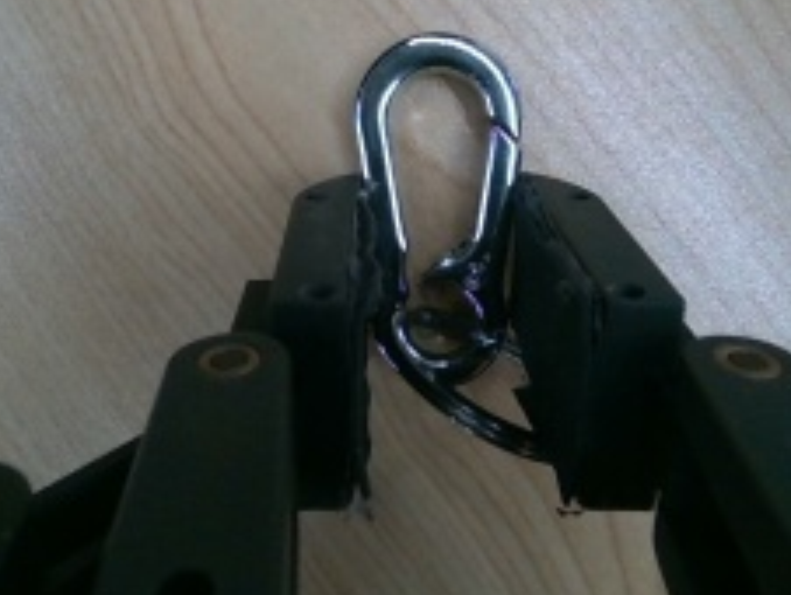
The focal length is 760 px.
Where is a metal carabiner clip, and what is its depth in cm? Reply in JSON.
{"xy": [474, 267], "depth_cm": 9.3}
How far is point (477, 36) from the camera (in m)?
0.111
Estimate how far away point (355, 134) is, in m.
0.111
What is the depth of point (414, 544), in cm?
11.5
